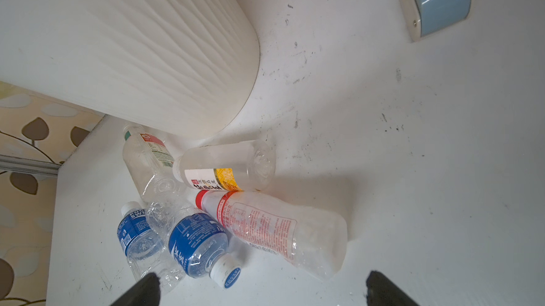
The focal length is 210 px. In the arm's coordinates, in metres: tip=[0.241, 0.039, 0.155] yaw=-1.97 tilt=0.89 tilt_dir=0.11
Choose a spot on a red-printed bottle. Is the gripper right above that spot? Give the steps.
Red-printed bottle: at (303, 233)
Going straight down, the gripper lands at: (317, 260)
Gap right in the image: about -0.009 m
Gap up in the image: about 0.019 m
Image right, in the arm's axes = (cos(yaw), sin(yaw)) = (cos(-1.97), sin(-1.97)) = (-0.389, -0.921)
Image up, in the arm's axes = (-sin(yaw), cos(yaw)) = (0.921, -0.389)
Move = gap right * image right + gap up * image up = -0.009 * (-0.389, -0.921) + 0.019 * (0.921, -0.389) = (0.021, 0.001) m
New position = tip + move = (0.241, 0.039) + (0.021, 0.001) = (0.262, 0.040) m
Distance to move = sqrt(0.021^2 + 0.001^2) = 0.021 m
Lined up (within 0.02 m)? 0.021 >= 0.02, so no
